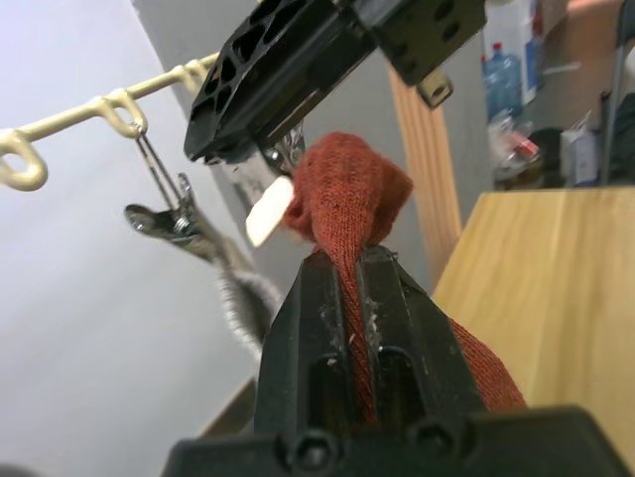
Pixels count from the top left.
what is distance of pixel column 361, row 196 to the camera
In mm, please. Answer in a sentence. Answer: The estimated depth of pixel column 361, row 196 from the camera is 102 millimetres.
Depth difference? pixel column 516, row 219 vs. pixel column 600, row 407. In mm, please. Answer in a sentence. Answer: The front-to-back separation from pixel column 600, row 407 back to pixel column 516, row 219 is 212 millimetres.
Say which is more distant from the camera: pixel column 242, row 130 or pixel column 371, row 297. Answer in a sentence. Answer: Between pixel column 242, row 130 and pixel column 371, row 297, the object deeper in the scene is pixel column 242, row 130.
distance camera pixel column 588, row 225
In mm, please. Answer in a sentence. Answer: Seen from the camera, pixel column 588, row 225 lies at a depth of 434 millimetres.
